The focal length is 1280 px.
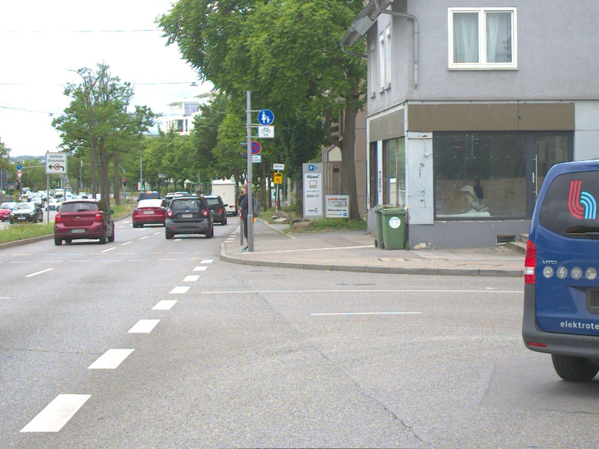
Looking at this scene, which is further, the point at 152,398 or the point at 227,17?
the point at 227,17

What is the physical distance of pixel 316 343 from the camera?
44.2ft

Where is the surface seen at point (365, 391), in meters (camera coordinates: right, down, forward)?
(0.52, 1.31, 10.16)

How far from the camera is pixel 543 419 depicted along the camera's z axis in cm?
895

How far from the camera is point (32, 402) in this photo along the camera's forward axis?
952 centimetres

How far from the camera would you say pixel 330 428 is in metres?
8.46

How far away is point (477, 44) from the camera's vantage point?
103 feet

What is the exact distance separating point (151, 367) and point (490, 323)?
6.10m

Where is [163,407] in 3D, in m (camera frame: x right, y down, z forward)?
(-0.98, 1.31, 9.21)

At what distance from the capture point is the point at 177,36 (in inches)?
2005

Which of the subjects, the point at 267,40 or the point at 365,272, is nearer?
the point at 365,272

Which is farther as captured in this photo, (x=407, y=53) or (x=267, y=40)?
(x=267, y=40)

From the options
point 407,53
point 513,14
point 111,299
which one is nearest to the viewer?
point 111,299

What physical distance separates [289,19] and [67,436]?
129 ft

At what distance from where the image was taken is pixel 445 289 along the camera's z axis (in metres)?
21.1

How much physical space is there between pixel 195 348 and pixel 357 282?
10000 mm

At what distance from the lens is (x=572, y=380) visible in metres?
10.4

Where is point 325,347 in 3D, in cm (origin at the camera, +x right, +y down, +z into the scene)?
(27, 126, 1313)

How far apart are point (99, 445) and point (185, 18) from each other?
4338 centimetres

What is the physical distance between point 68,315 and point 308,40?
101 feet

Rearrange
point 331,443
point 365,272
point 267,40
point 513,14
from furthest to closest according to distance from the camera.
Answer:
1. point 267,40
2. point 513,14
3. point 365,272
4. point 331,443

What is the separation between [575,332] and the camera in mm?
9616

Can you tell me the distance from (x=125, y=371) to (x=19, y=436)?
2.97 meters
